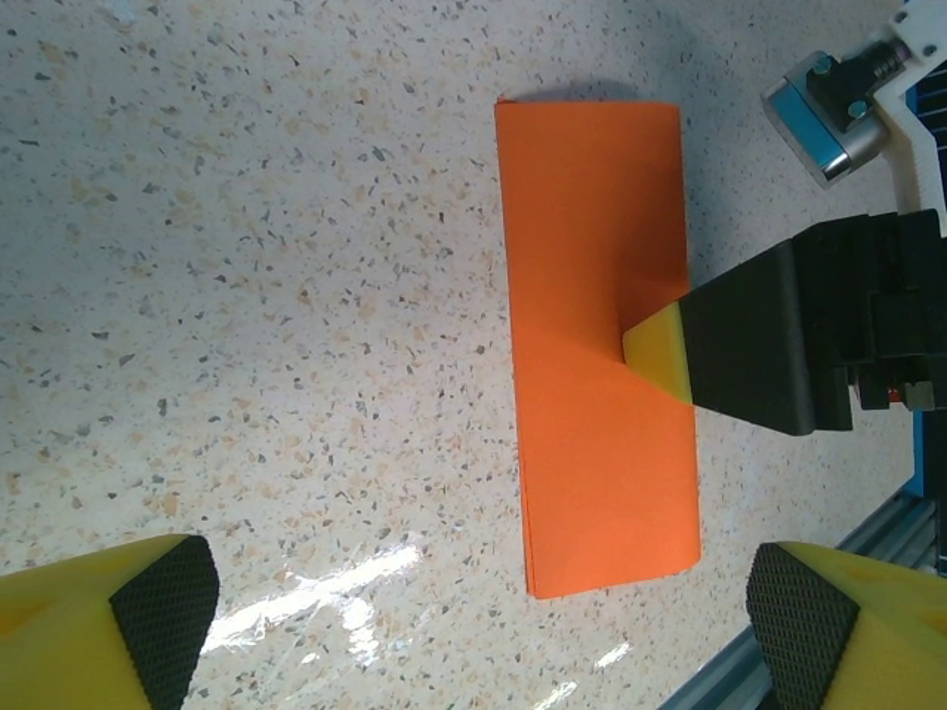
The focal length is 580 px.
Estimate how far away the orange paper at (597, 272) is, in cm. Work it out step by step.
Real size: about 19.4 cm
Edge pixels: (586, 104), (618, 584)
Size in pixels = sqrt((618 - 586)^2 + (584 - 104)^2) = 481 px
Depth = focal length * real size / size in pixels = 580 * 19.4 / 481 = 23.4 cm
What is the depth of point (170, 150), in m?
0.143
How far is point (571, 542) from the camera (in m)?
0.229
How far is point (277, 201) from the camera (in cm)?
16.0
